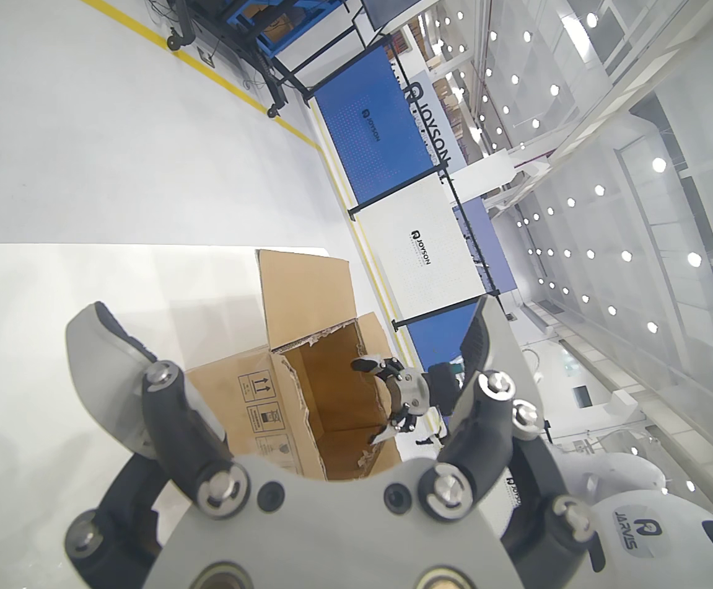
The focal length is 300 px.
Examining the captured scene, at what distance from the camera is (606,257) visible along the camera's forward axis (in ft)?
18.21

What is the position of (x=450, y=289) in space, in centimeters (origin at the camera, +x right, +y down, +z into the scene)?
(96.6, -5.5, 311.7)

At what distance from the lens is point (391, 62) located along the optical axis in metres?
3.08

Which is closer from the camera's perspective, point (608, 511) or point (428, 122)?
point (608, 511)

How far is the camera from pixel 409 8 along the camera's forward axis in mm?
2187

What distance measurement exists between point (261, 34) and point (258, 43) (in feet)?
0.85

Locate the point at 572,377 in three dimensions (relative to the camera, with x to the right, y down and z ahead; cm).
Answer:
(434.4, 166.3, 611.5)

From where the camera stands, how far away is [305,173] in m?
2.66

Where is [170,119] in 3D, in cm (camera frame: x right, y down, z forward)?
(-92.4, -87.3, 136.6)

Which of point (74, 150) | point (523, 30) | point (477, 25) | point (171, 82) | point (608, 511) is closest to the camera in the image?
point (608, 511)

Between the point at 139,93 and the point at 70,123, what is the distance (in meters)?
0.46

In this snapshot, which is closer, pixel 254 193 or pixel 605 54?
pixel 254 193

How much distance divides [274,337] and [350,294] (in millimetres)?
269

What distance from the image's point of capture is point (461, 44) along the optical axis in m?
5.36

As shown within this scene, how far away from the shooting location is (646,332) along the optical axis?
17.405ft

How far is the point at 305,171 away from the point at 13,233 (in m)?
2.29

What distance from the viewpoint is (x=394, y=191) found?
319.3cm

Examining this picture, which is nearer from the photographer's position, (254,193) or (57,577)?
(57,577)

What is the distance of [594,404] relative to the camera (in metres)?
5.85

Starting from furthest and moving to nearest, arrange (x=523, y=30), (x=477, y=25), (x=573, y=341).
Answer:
(x=573, y=341) > (x=477, y=25) > (x=523, y=30)

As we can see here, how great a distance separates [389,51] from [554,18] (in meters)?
2.48

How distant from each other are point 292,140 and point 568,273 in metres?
6.39

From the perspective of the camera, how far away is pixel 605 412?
17.554 feet
